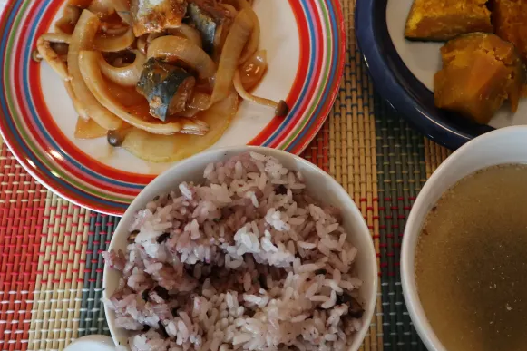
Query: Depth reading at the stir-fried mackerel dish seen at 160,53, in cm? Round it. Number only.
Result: 34
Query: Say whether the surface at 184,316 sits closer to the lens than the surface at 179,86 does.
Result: yes
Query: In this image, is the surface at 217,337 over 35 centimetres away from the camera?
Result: no
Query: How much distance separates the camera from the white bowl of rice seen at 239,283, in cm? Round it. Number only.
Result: 27
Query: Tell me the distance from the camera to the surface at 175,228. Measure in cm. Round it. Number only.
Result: 26
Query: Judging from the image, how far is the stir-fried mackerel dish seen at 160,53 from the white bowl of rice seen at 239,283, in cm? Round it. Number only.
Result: 15
